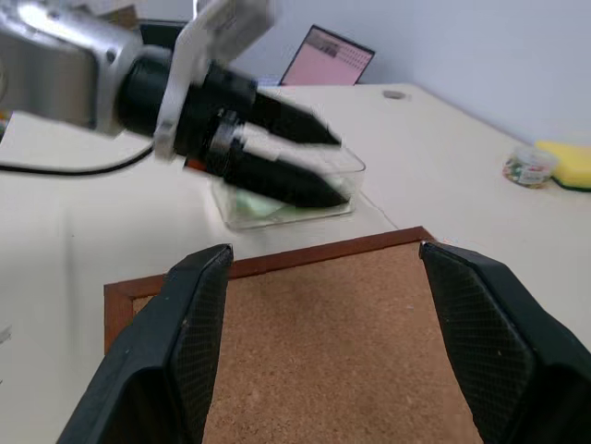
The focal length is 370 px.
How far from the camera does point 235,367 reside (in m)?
0.230

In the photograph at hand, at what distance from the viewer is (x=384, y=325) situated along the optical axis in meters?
0.272

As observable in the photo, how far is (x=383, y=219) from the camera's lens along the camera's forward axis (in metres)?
0.404

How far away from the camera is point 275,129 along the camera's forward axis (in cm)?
24.1

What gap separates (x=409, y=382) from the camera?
0.235m

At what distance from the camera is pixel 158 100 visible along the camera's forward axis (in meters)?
0.197

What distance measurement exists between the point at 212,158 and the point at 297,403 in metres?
0.151

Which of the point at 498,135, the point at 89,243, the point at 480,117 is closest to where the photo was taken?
the point at 89,243

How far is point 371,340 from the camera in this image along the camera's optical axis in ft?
0.849

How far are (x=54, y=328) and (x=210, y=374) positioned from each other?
0.732 feet

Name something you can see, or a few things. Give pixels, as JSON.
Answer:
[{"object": "green note", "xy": [265, 204]}, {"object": "clear box", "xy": [344, 171]}]

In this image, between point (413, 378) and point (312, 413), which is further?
point (413, 378)

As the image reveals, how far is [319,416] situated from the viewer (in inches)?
8.31

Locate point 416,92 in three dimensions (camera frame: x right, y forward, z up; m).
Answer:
(0.305, 0.876, 0.314)

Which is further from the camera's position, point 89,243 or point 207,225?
point 207,225

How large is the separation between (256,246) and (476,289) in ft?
0.906

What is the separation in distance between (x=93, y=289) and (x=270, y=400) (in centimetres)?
15.9

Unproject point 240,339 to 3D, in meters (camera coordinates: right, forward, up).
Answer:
(-0.034, 0.247, -0.080)
